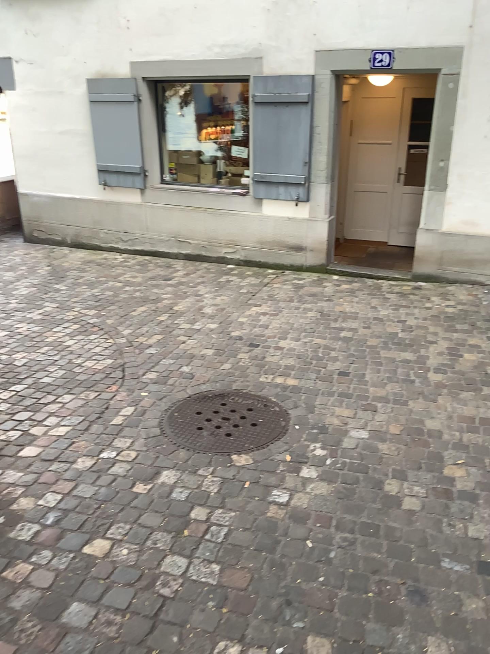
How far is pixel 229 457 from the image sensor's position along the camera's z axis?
2.74 meters

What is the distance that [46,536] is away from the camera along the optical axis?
7.24ft

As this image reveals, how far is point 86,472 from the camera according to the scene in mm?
2633

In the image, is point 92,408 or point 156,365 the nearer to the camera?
point 92,408

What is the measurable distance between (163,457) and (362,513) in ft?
3.36

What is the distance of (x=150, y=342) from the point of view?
4277 mm

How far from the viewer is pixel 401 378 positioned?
3.54m

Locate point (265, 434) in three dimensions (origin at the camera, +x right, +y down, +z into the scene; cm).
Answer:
(12, 62, 295)

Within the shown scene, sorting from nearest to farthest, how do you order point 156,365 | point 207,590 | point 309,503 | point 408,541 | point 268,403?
point 207,590
point 408,541
point 309,503
point 268,403
point 156,365

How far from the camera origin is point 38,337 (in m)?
4.55

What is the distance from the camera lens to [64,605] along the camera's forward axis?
1.87m

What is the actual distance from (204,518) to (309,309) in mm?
2881

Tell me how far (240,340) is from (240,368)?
518 mm

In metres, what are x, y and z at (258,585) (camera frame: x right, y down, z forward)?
(0.05, 0.94, 1.94)

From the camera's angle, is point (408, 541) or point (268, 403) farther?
point (268, 403)

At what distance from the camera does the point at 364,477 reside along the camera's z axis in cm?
254

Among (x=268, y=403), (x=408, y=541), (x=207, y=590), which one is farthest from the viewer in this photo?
(x=268, y=403)

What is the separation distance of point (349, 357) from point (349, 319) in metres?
0.80

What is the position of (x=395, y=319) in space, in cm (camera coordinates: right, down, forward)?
(127, 0, 456)

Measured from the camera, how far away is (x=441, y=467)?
8.50 feet

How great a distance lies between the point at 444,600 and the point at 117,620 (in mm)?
1105

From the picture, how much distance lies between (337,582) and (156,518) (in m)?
0.80
